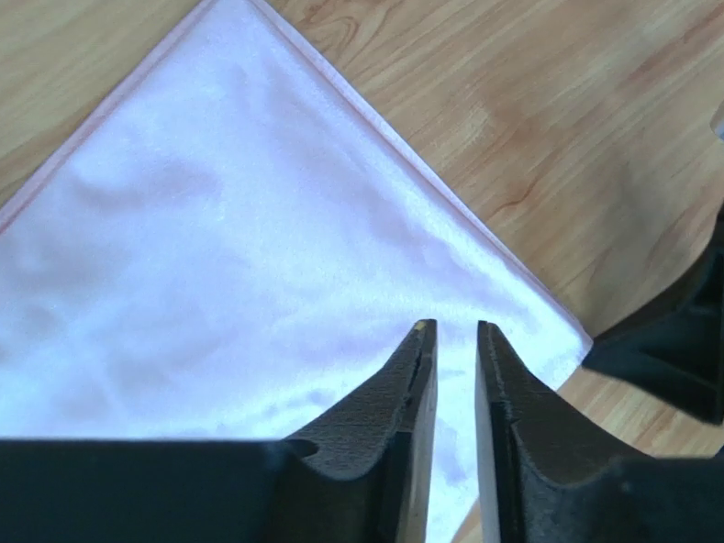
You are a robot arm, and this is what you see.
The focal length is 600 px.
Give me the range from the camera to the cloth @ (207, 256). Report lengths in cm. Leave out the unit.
25.1

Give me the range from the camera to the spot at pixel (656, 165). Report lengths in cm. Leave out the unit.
32.8

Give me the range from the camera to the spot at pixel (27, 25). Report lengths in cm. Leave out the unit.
22.0

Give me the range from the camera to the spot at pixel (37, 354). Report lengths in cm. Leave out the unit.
23.6

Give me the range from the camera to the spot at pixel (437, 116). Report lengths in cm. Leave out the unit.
27.5

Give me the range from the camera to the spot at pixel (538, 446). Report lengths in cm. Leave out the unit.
7.3

